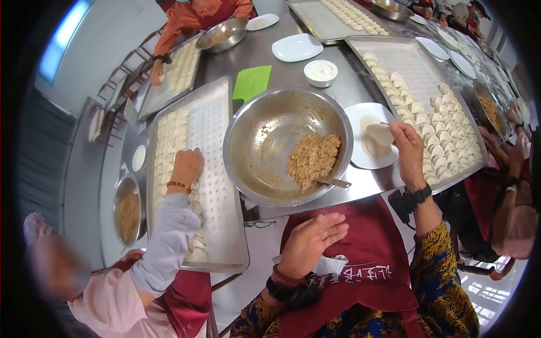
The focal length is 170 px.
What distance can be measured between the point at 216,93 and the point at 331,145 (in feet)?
1.425

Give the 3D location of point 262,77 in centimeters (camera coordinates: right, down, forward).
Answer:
(-5.9, -31.7, 52.7)

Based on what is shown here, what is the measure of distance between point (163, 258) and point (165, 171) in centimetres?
35.8

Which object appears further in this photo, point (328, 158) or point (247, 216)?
point (247, 216)

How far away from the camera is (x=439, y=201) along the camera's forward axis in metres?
0.478

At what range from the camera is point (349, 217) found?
1.481ft

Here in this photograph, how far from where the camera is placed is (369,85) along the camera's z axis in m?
0.479

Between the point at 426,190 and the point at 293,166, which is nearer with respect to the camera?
the point at 426,190

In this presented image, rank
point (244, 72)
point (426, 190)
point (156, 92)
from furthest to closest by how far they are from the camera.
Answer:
point (156, 92)
point (244, 72)
point (426, 190)

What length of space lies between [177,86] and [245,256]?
30.19 inches

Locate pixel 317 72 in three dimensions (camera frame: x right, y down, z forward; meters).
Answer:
(0.110, -0.285, 0.438)

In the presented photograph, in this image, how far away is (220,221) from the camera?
42.3cm

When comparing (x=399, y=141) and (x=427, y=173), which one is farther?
(x=427, y=173)

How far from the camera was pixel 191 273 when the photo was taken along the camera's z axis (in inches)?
19.36

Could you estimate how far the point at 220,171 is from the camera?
46.2 cm

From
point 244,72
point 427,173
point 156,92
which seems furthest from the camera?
point 156,92

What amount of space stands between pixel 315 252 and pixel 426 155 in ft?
1.260

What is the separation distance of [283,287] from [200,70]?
0.892m

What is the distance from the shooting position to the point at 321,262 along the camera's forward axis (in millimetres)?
325

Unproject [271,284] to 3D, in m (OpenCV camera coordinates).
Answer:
(-0.015, 0.210, 0.268)

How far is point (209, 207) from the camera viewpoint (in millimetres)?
442

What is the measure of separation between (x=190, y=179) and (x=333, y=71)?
1.602 ft

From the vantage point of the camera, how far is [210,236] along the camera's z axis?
415 mm
